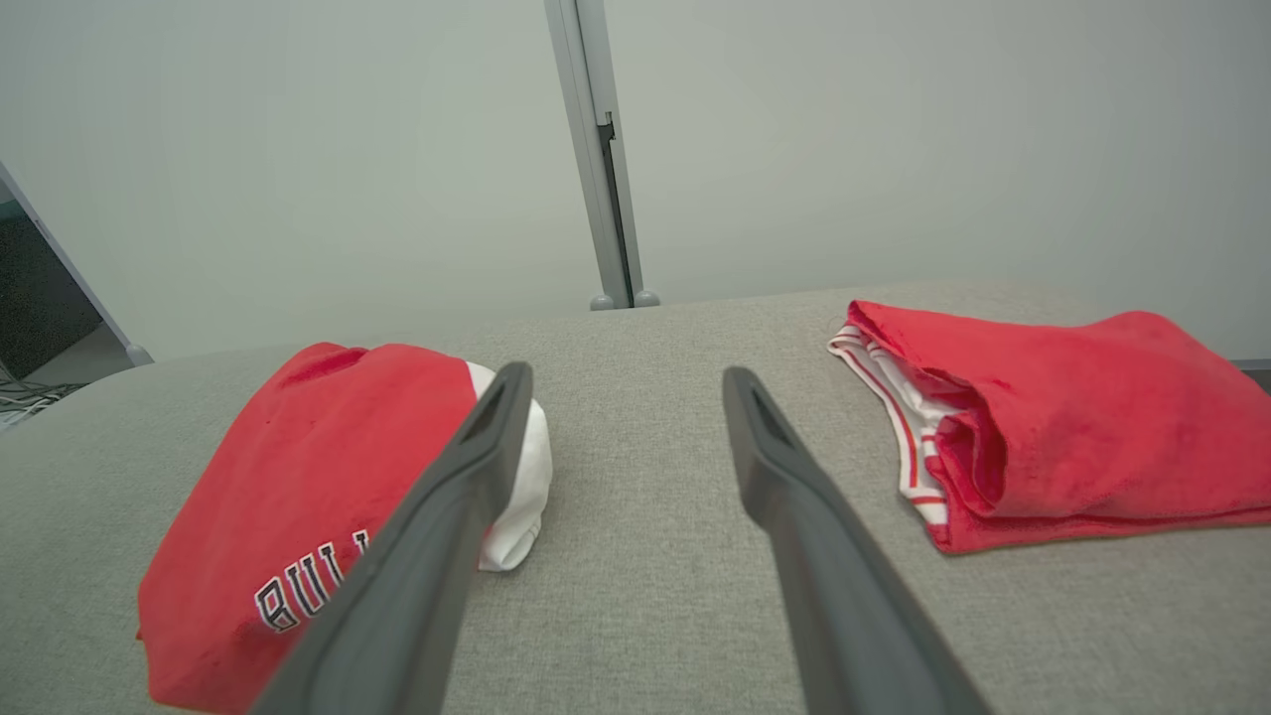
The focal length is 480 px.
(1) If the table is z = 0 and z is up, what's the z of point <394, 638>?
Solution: About 0.150m
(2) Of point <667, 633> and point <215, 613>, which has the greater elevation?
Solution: Point <215, 613>
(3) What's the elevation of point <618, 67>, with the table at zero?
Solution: About 0.160m
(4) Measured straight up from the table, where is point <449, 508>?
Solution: About 0.149m
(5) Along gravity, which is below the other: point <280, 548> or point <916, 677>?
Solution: Point <280, 548>
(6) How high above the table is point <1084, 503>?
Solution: About 0.024m
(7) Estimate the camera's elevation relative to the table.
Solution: About 0.204m
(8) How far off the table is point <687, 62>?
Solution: About 0.155m
